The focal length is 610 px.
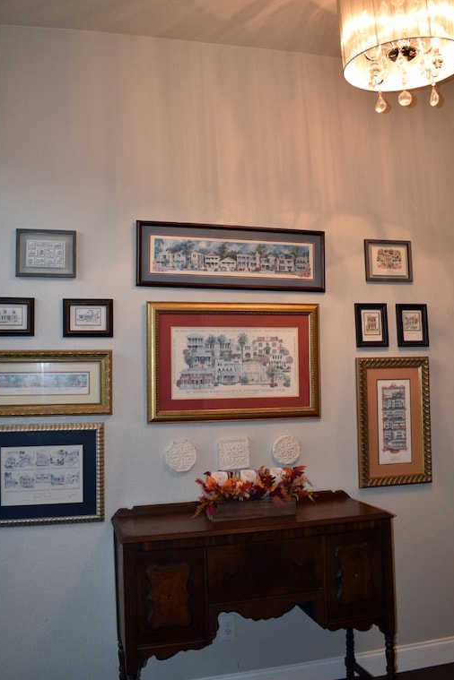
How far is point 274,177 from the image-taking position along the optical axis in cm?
306

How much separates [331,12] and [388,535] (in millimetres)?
2364

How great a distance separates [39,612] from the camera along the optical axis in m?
2.66

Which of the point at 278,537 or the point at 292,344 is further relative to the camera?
the point at 292,344

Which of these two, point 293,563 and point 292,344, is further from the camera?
point 292,344

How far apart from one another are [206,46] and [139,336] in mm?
1485

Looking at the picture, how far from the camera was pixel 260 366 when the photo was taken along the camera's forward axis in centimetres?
298

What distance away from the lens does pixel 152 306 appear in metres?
2.84

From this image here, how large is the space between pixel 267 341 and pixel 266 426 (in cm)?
41

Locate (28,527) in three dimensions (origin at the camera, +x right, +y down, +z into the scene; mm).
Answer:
(-859, 811, 2681)

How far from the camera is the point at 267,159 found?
3057 millimetres

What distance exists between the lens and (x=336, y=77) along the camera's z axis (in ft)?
10.4

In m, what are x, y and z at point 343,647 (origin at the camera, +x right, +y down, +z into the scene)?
(0.57, 1.51, 3.02)

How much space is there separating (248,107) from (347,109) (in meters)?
0.54

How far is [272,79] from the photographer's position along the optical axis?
3.10m

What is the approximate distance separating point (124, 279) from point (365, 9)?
1.49 metres

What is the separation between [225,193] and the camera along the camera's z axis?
9.80ft

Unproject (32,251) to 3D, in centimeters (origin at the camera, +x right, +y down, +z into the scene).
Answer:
(-86, -40, 274)

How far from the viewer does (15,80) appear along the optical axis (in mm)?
2783

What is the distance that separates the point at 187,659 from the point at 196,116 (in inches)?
101
